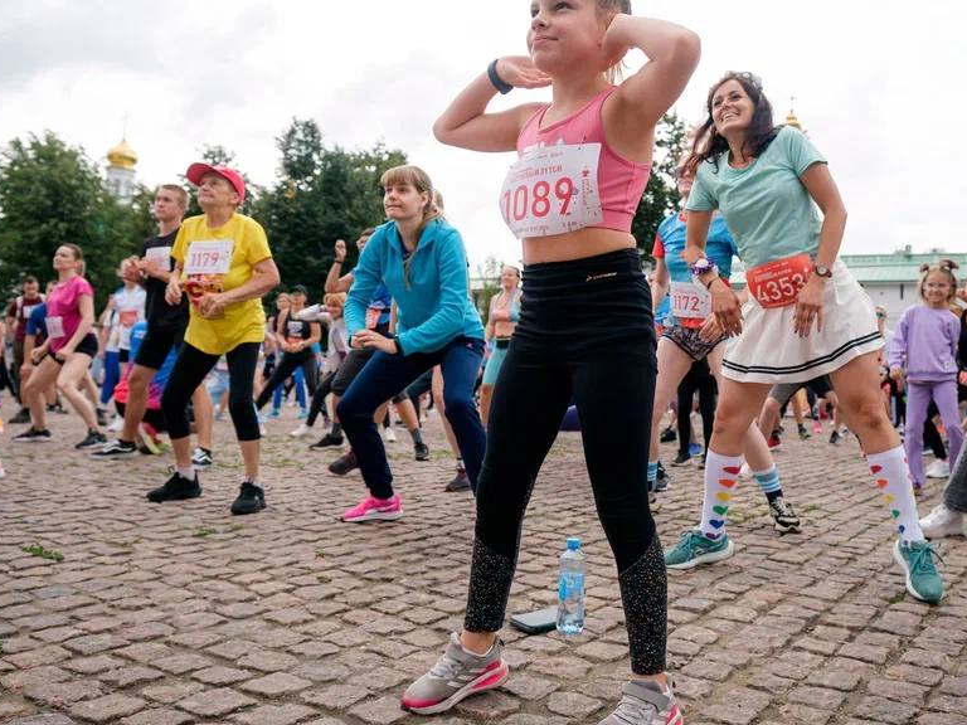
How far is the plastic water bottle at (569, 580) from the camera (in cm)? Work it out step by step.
Opposite edges: (573, 536), (570, 636)
Real size ≈ 38.6 cm
Apparent size = √((573 - 570)² + (636 - 536)²) = 100 px
Focal length ≈ 870 px
Distance from the camera = focal length · real size / apparent size = 870 · 38.6 / 100 = 335.8 cm
